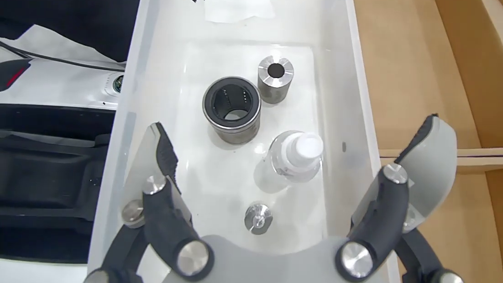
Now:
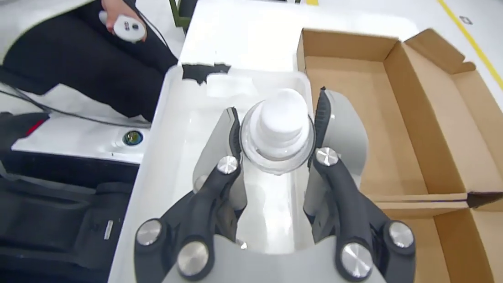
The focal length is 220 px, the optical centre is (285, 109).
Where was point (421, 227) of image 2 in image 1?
[469, 184]
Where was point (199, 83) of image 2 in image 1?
out of view
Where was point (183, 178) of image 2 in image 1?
[184, 127]
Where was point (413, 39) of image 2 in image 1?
out of view
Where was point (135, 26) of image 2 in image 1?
out of view
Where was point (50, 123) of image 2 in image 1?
[31, 70]
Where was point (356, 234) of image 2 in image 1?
on the gripper
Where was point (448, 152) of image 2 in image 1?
out of view
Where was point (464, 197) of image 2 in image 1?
out of view
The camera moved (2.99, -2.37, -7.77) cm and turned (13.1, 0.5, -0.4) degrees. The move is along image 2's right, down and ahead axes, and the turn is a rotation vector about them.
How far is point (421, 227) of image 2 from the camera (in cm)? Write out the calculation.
In image 1: (469, 184)
Lens distortion: too large to triangulate
Estimated depth ≈ 31.2 cm
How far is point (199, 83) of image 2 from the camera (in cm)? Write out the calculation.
In image 1: out of view, so can't triangulate
Estimated depth ≈ 32.0 cm
